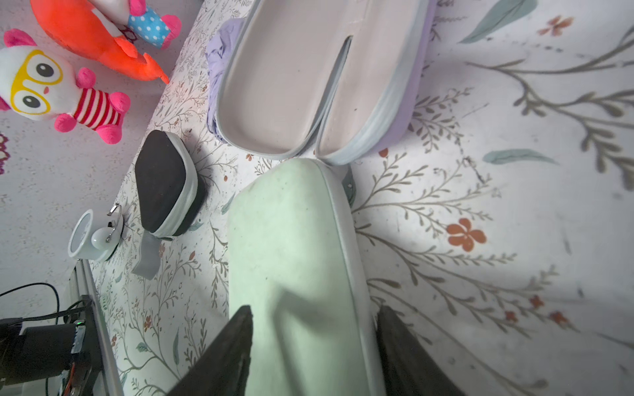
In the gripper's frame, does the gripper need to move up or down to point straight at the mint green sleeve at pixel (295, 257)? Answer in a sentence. In the gripper's frame, the vertical direction toward the mint green sleeve at pixel (295, 257) is up.
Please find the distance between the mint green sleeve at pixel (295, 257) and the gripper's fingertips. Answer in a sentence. From the end effector fingertips to the mint green sleeve at pixel (295, 257) it is 2.6 centimeters.
